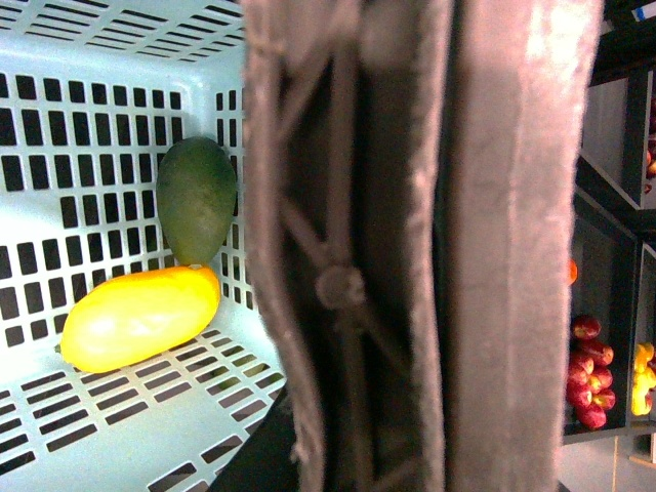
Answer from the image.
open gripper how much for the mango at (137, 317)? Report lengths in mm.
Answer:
59 millimeters.
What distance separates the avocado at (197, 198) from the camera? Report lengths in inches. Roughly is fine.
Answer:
10 inches.
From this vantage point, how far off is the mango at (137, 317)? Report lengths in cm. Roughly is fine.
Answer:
26 centimeters.
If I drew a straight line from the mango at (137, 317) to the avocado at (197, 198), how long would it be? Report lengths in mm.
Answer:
86 millimeters.
